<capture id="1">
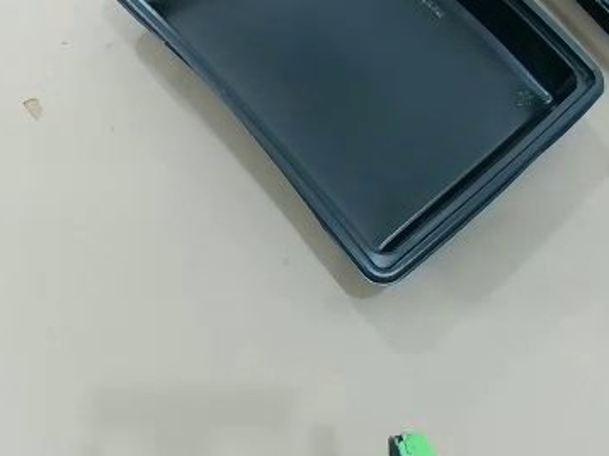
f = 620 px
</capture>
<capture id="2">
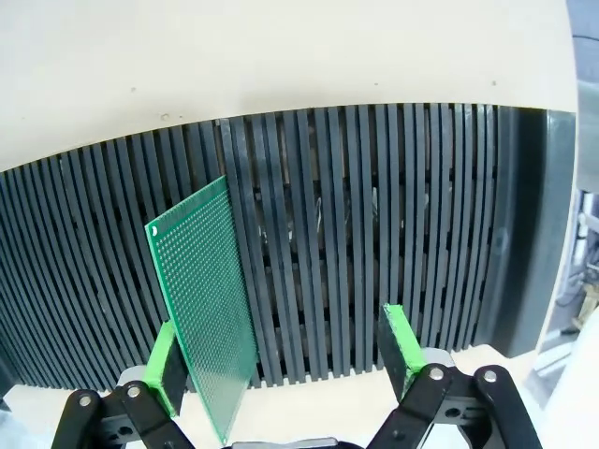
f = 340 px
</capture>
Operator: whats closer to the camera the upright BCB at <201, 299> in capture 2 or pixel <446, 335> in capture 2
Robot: The upright BCB at <201, 299> in capture 2, it seems.
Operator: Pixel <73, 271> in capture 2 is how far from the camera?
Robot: Roughly 17.5 centimeters.
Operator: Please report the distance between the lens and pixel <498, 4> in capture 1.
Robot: That's 26.1 centimeters.
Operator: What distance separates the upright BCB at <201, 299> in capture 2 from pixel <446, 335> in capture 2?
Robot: It comes to 17.6 centimeters.
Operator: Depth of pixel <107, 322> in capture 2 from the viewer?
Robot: Pixel <107, 322> in capture 2 sits about 19.2 centimeters away.
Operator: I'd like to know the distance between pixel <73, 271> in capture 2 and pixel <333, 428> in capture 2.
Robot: Looks like 24.8 centimeters.
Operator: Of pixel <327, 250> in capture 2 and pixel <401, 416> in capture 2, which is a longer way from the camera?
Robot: Probably pixel <327, 250> in capture 2.
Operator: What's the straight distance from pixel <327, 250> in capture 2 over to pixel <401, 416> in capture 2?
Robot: Around 11.7 centimeters, point to point.
